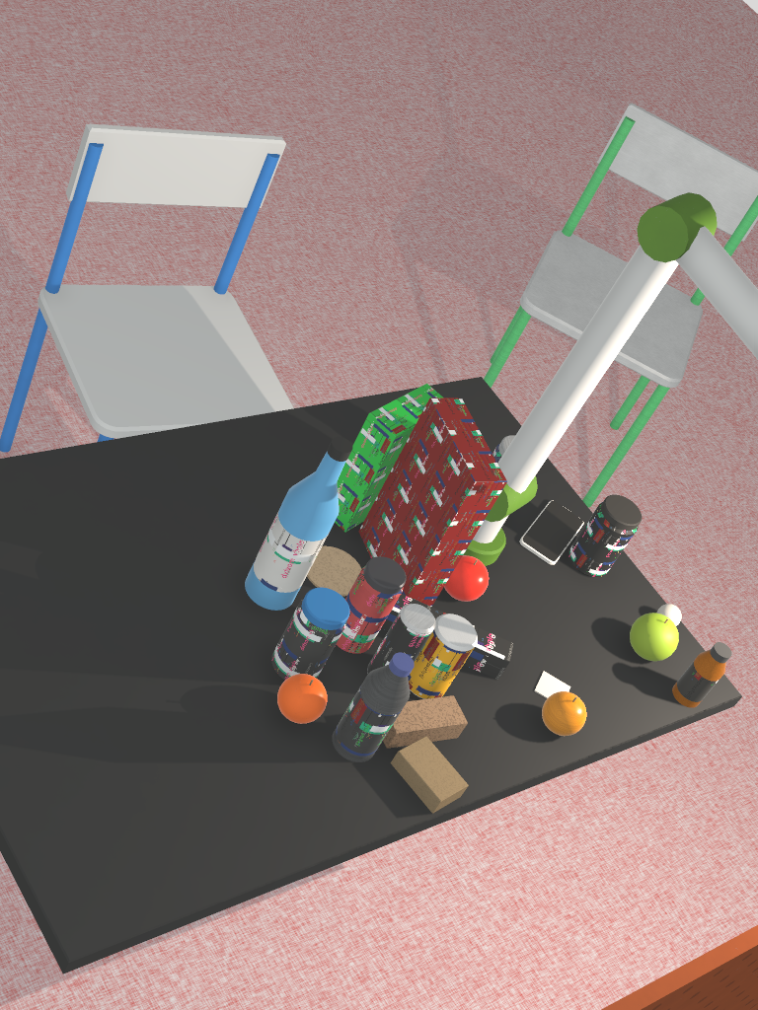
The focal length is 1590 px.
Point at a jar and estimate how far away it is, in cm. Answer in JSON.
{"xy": [605, 536], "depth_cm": 251.8}
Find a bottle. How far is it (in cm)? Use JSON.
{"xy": [298, 533], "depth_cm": 216.3}
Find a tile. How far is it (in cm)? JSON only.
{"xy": [550, 685], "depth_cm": 236.9}
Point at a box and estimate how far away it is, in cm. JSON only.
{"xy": [434, 498], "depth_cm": 226.0}
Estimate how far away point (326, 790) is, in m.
2.08
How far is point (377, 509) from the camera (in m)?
2.40
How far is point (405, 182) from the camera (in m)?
4.93
